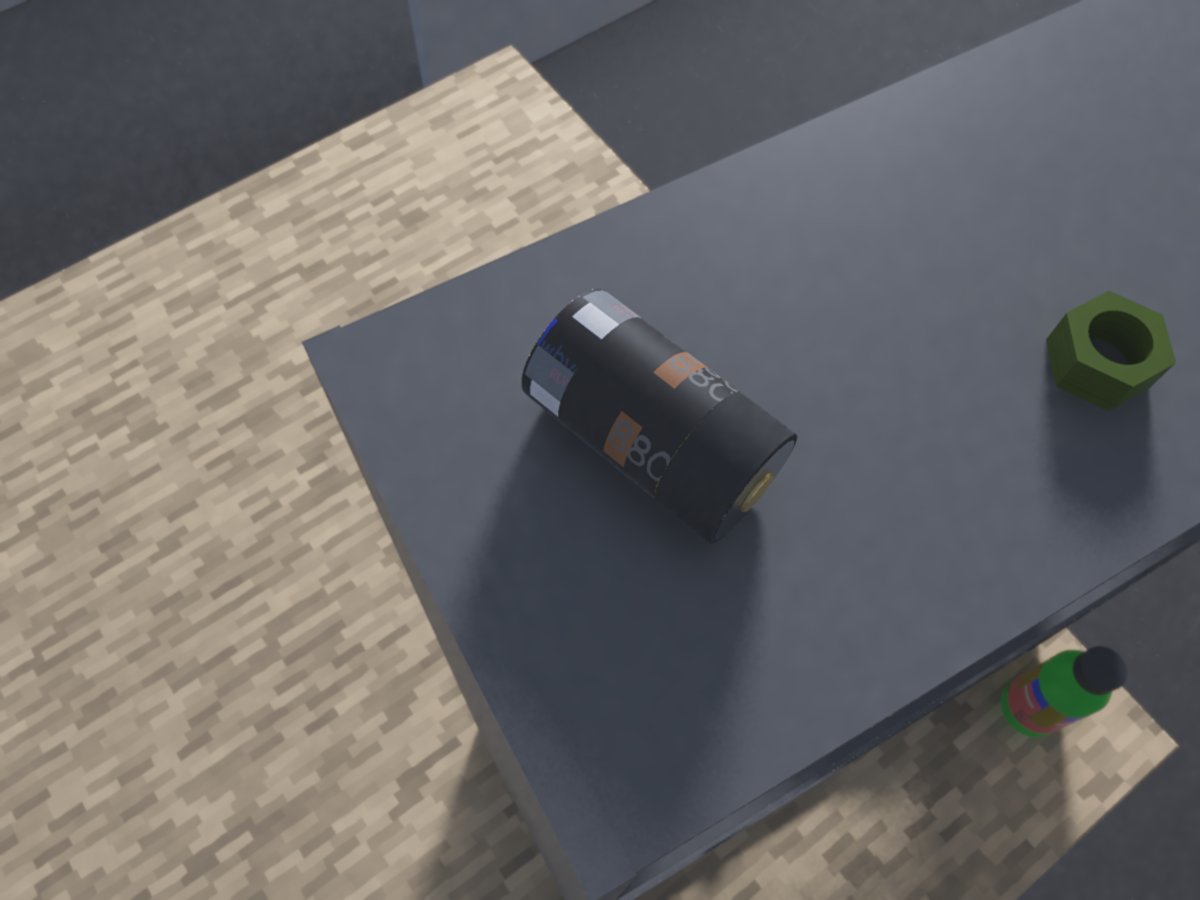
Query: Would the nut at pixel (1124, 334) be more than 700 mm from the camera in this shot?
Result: Nope.
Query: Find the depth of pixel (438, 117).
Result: 1029 mm.
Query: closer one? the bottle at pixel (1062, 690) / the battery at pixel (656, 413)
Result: The battery.
